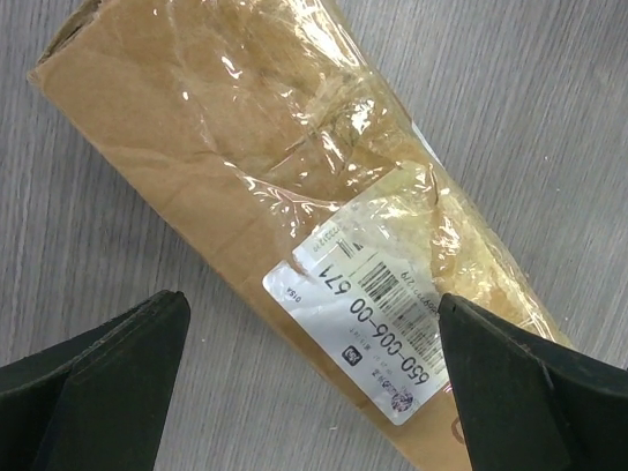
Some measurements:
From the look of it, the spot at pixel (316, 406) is 23 cm from the camera.
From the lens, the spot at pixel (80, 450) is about 8 cm away.
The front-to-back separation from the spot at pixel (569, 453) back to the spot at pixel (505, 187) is 15 cm.
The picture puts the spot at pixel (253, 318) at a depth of 21 cm.
